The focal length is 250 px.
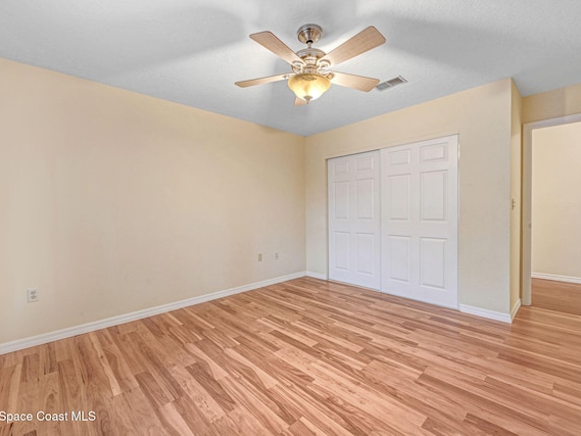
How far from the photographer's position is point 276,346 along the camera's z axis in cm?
222

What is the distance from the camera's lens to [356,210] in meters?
3.95

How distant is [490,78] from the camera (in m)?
2.58

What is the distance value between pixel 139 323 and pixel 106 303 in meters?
0.38

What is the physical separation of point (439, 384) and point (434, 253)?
1.76 meters

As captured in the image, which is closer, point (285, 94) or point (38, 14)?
point (38, 14)

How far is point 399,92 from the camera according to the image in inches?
112

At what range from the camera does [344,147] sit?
13.1ft

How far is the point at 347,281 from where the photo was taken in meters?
4.09

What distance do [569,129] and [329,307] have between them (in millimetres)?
4656

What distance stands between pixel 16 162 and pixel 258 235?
269 cm

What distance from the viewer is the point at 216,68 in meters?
2.30

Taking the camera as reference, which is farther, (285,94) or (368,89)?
(285,94)

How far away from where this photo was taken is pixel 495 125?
8.81ft

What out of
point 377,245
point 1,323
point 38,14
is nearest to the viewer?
point 38,14

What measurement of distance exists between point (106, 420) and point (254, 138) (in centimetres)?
342

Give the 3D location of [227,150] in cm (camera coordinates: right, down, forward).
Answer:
(-89, -94, 353)

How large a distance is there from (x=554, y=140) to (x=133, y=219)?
20.5 ft

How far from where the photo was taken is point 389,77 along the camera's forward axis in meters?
2.50

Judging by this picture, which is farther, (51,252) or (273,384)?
(51,252)

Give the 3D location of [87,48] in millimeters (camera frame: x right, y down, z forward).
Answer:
(-1617, -1347, 1982)

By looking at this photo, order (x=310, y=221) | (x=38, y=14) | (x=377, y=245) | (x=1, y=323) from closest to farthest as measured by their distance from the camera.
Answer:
1. (x=38, y=14)
2. (x=1, y=323)
3. (x=377, y=245)
4. (x=310, y=221)

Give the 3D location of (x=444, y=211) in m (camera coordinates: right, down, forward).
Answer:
(1.83, -0.07, 3.08)
